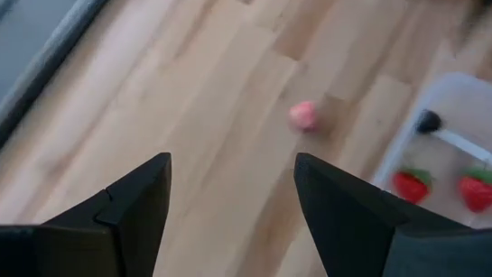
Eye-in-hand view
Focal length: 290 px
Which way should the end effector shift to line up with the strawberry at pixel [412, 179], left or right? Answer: right
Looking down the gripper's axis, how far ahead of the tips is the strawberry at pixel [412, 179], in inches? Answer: 5.5
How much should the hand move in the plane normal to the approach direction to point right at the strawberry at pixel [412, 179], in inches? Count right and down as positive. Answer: (7.0, 3.6)
